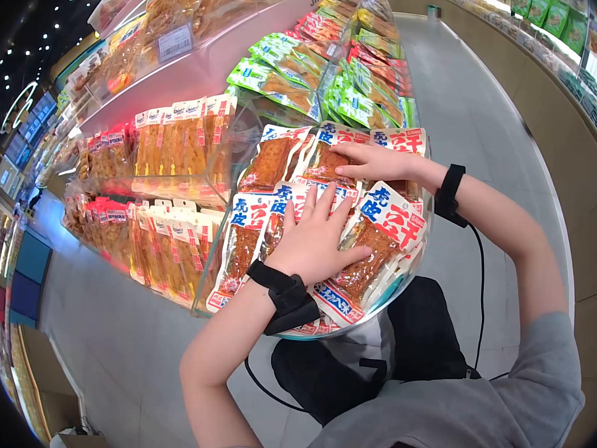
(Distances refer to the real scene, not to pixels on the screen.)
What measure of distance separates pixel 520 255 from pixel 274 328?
0.983 ft

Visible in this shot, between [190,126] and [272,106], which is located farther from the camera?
[272,106]

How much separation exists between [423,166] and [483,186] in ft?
0.28

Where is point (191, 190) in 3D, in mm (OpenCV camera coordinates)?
(-186, -57, 367)

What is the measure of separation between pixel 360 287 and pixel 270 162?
0.23 m

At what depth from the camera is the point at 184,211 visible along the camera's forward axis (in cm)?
38.4

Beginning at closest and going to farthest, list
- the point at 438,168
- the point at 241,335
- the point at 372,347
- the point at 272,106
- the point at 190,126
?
the point at 241,335, the point at 438,168, the point at 190,126, the point at 272,106, the point at 372,347

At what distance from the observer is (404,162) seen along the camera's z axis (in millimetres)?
270

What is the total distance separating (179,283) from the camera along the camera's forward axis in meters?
0.38

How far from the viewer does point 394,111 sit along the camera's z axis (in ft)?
1.43

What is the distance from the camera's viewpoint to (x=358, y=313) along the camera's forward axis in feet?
0.89

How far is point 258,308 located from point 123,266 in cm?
48.7

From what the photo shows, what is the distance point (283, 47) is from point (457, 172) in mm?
452

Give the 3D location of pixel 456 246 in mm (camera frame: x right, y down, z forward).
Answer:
(536, 80, 649)

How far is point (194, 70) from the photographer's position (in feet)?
1.02

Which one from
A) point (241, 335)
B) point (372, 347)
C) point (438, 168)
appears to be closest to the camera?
point (241, 335)

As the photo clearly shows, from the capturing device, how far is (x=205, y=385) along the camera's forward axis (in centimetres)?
20.8

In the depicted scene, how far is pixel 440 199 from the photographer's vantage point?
10.05 inches

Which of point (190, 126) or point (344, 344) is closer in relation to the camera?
point (190, 126)

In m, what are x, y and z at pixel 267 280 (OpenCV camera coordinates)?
(-0.031, 0.055, 0.219)

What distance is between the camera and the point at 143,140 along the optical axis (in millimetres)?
401

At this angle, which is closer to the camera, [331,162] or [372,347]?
[331,162]

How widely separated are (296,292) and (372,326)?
0.67 m
